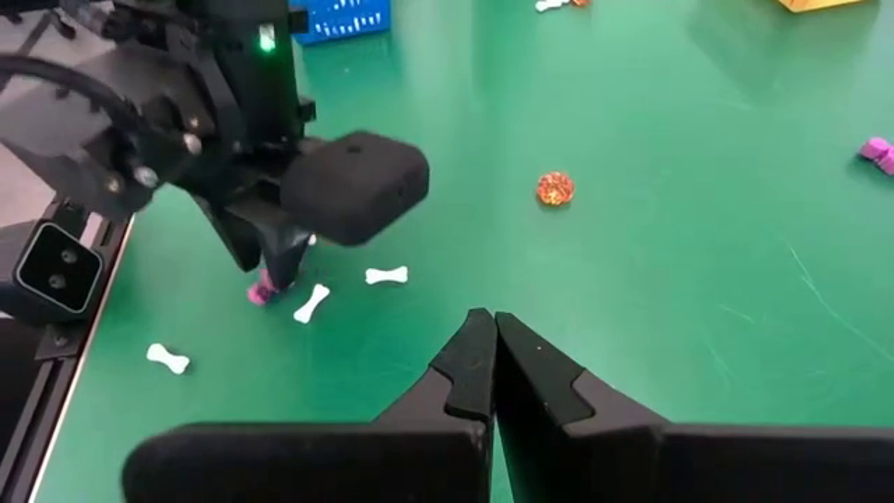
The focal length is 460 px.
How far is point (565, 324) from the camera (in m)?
0.248
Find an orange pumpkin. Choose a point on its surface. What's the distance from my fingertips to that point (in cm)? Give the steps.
Where the fingertips would meet: pixel (497, 329), depth ≈ 10.9 cm
Orange pumpkin: pixel (555, 187), depth ≈ 30.1 cm
Forward = object depth - fingertip depth = 30.1 - 10.9 = 19.2 cm
Right of the fingertips ≈ 5.7 cm
Down from the fingertips ≈ -6.1 cm
Straight-line distance = √(forward² + right² + down²) = √(19.2² + 5.7² + (-6.1)²) = 20.9 cm
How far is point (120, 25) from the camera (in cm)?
17.3
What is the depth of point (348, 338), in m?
0.254
